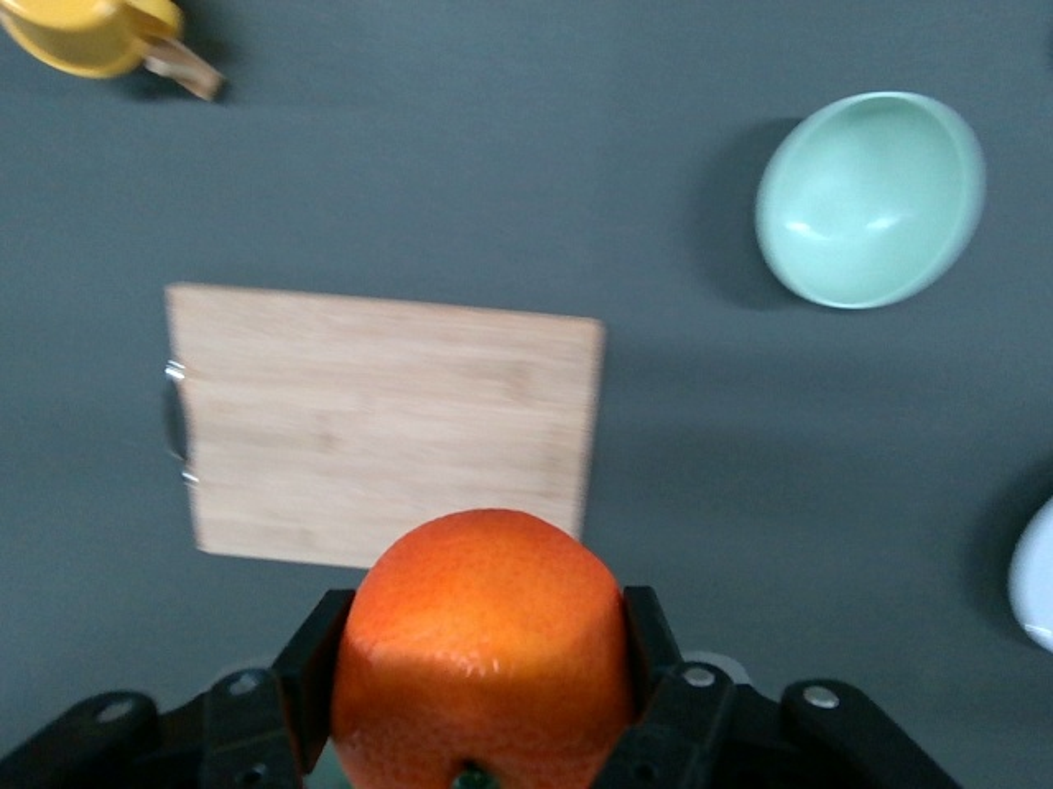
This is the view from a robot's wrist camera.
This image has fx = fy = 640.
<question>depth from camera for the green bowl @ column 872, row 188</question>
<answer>approx. 441mm</answer>
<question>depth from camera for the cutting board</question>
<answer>approx. 515mm</answer>
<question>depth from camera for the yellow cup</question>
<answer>approx. 363mm</answer>
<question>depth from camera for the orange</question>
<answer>approx. 118mm</answer>
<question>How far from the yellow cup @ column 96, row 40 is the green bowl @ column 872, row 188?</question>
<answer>approx. 497mm</answer>
